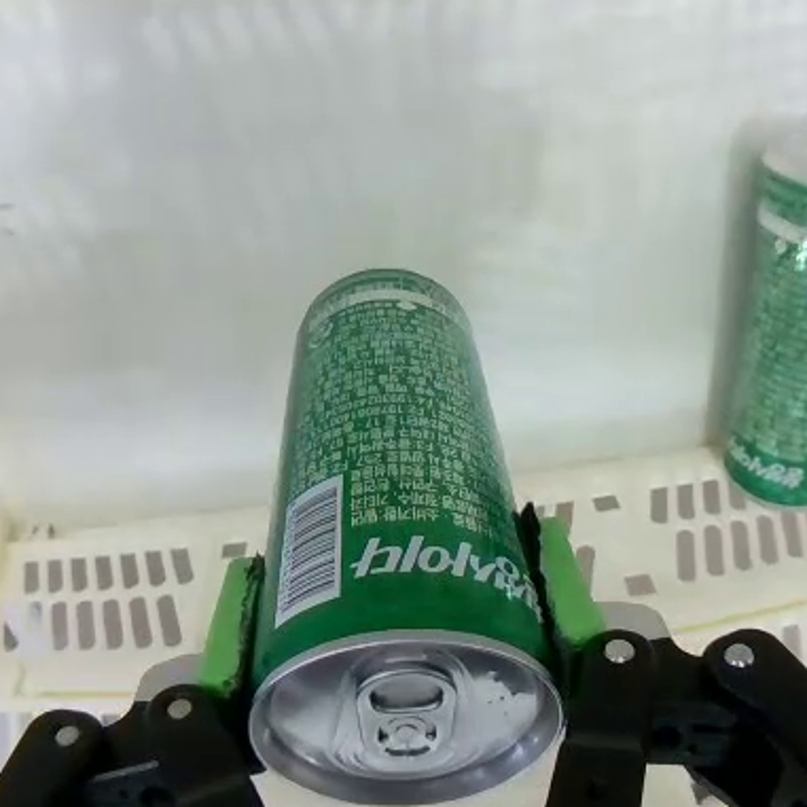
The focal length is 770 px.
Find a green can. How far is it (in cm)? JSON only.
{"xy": [401, 471], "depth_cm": 13.5}
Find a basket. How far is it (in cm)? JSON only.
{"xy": [329, 174], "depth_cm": 24.4}
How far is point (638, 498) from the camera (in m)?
0.288
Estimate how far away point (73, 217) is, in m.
0.247
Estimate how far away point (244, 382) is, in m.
0.283
